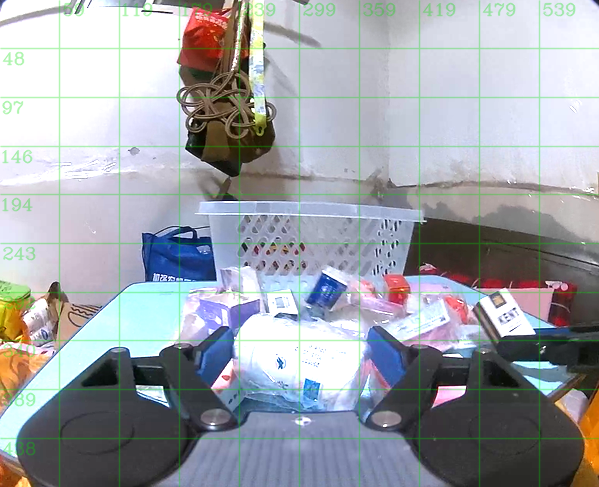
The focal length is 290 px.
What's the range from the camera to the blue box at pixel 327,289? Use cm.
25.3
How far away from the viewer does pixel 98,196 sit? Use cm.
78.8
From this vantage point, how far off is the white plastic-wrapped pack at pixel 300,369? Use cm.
11.8
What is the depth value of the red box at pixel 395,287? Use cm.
29.2
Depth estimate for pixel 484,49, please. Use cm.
90.2
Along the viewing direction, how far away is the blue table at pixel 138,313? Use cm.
31.4
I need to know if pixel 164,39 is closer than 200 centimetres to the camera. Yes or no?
Yes
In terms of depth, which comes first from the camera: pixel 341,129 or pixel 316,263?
pixel 316,263
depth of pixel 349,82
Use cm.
126.7
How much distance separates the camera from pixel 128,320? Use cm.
29.2
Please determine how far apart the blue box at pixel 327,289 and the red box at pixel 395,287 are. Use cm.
8.6
